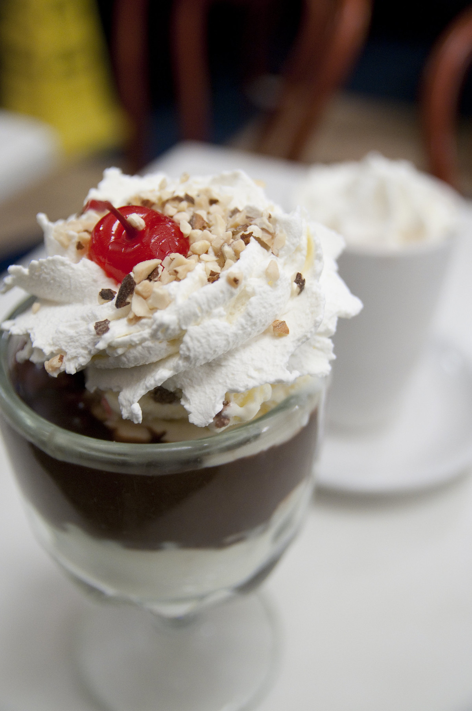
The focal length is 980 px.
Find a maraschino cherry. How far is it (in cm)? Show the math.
Location: (131, 239)
Endpoints: (90, 239), (186, 237)
Size in the image = √((186 - 90)² + (239 - 237)²) = 96 px
Actual size ≈ 2.6 cm
Distance from the camera = focal length × actual size / size in the image = 980 × 2.6 / 96 = 26.5 cm
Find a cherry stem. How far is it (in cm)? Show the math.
Location: (114, 212)
Endpoints: (89, 200), (139, 232)
Size in the image = √((139 - 89)² + (232 - 200)²) = 59 px
Actual size ≈ 1.6 cm
Distance from the camera = focal length × actual size / size in the image = 980 × 1.6 / 59 = 26.6 cm
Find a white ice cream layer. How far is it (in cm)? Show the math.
Location: (171, 558)
Endpoints: (65, 567), (284, 547)
Size in the image = √((284 - 65)² + (567 - 547)²) = 220 px
Actual size ≈ 6.5 cm
Distance from the camera = focal length × actual size / size in the image = 980 × 6.5 / 220 = 29.0 cm
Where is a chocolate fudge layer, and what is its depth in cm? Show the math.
Location: (153, 495)
Endpoints: (35, 457), (276, 506)
Size in the image = √((276 - 35)² + (506 - 457)²) = 246 px
Actual size ≈ 6.8 cm
Distance from the camera = focal length × actual size / size in the image = 980 × 6.8 / 246 = 27.1 cm
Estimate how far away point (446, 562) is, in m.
0.350
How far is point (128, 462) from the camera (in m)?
0.255
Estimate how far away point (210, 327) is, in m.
0.253
